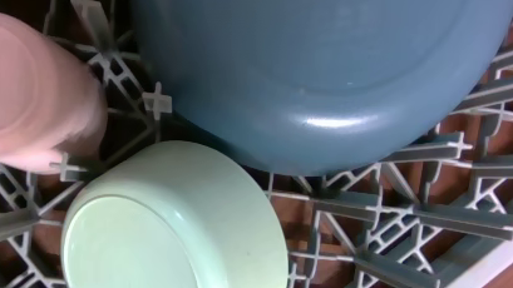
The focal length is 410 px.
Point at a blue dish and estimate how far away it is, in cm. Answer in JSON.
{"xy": [320, 55], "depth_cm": 18.4}
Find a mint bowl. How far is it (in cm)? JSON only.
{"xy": [169, 262], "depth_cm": 17.1}
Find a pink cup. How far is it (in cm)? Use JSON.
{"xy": [6, 87], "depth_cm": 16.2}
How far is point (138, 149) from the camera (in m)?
0.261
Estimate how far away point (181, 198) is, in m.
0.169
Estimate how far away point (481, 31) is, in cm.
18.9
